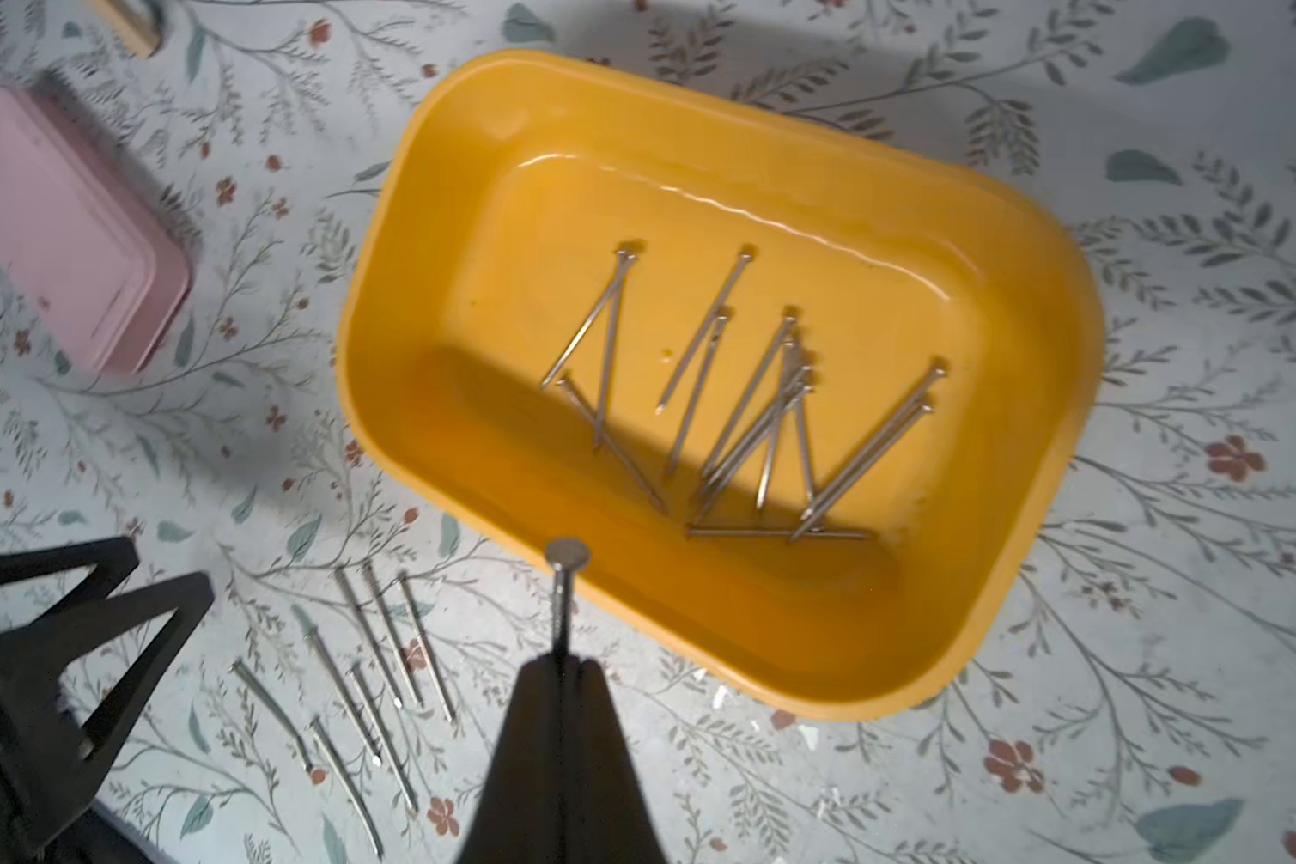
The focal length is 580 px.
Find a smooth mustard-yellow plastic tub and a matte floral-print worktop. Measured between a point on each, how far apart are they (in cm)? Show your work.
Smooth mustard-yellow plastic tub: at (1000, 356), depth: about 21.1 cm
Matte floral-print worktop: at (1197, 570), depth: about 20.2 cm
Difference in the image plane: about 9.4 cm
Depth difference = 21.1 - 20.2 = 0.9 cm
Straight-line distance = sqrt(difference in the image plane^2 + depth difference^2) = sqrt(9.4^2 + 0.9^2) = 9.4 cm
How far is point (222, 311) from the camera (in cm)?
35.7
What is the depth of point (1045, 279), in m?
0.174
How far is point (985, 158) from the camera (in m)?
0.228
